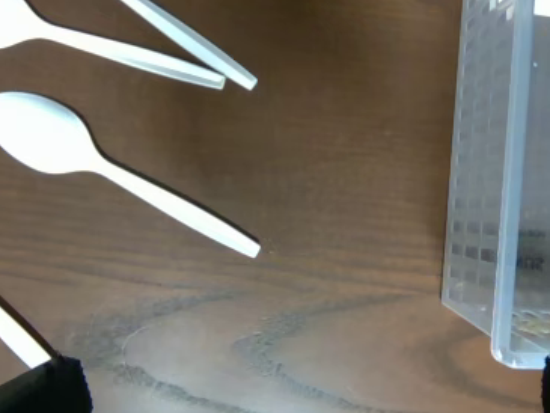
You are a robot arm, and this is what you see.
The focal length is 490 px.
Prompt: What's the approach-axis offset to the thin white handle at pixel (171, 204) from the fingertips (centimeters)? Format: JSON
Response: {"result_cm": 18.0}

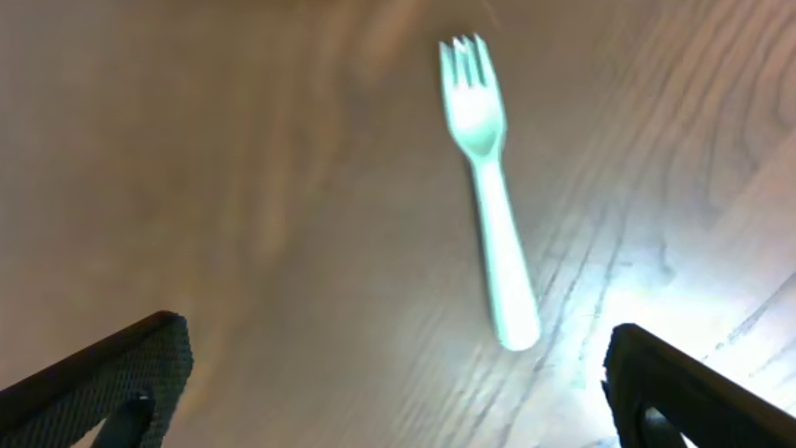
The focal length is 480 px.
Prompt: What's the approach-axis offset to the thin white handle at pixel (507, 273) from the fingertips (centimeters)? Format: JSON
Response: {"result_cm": 13.2}

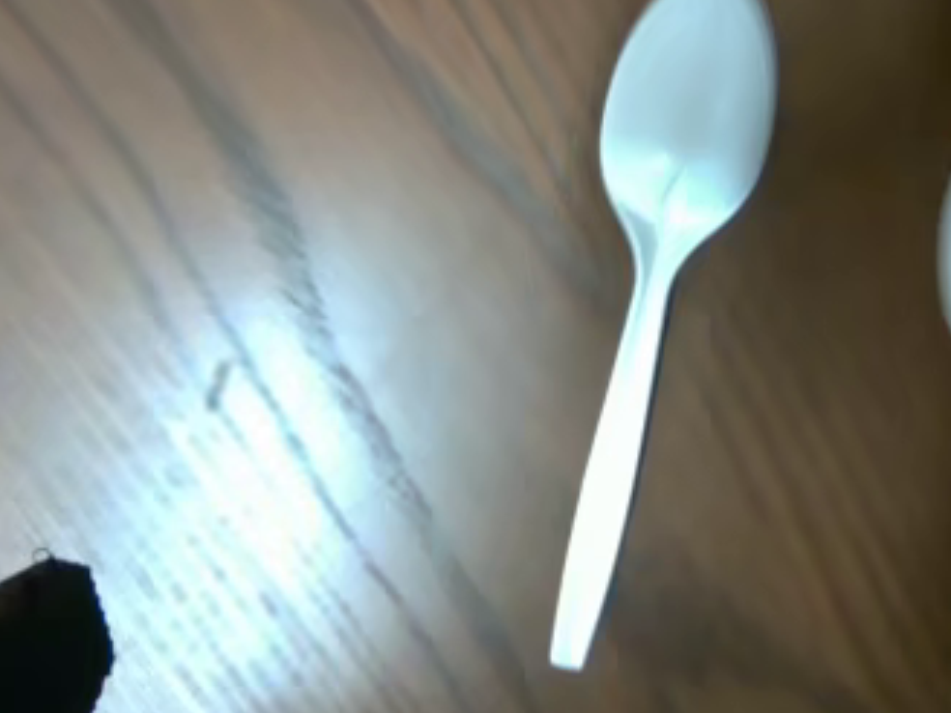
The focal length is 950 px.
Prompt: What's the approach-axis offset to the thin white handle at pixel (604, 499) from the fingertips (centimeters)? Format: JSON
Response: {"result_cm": 11.1}

